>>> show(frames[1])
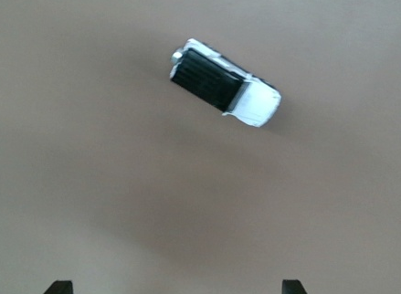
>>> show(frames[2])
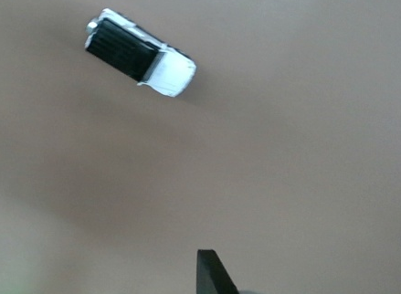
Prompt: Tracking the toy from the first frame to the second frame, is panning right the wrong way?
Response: yes

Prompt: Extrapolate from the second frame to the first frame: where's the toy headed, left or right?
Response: right

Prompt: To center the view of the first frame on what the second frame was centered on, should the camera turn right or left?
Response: right

